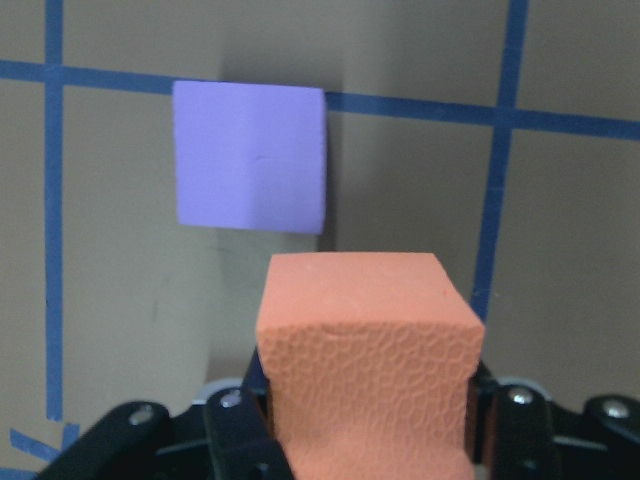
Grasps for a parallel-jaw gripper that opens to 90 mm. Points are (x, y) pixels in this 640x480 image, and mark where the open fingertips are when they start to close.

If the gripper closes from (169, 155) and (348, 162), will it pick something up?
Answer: Yes

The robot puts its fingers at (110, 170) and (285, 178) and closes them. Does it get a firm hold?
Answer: No

